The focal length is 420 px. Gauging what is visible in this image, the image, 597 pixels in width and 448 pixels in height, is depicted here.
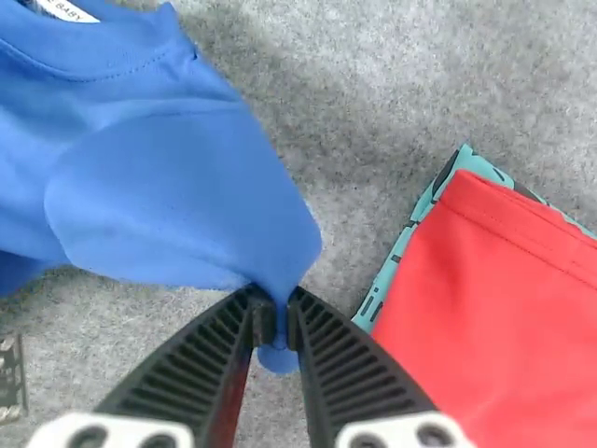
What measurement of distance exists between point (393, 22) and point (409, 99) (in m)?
0.043

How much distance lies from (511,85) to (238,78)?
0.542 feet

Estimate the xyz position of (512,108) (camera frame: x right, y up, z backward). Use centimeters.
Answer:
(12.7, 7.2, -26.2)

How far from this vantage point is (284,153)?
248 mm

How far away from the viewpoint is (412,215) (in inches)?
9.74

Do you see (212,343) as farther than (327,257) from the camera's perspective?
No

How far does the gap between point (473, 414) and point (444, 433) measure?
0.574ft

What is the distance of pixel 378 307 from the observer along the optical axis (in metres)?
0.228

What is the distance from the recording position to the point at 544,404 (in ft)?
0.745

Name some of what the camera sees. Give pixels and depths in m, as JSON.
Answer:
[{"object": "teal cloth", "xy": [382, 282], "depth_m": 0.232}]

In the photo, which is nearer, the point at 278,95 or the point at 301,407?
the point at 278,95

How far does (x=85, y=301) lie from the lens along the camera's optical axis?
247 mm

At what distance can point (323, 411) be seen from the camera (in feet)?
0.275

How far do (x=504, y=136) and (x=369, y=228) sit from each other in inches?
4.01

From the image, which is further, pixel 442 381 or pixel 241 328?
pixel 442 381

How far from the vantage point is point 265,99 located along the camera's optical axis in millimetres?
240

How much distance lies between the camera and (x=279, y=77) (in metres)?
0.239

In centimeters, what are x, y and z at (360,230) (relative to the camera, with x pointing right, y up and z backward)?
(3.3, -0.3, -26.3)
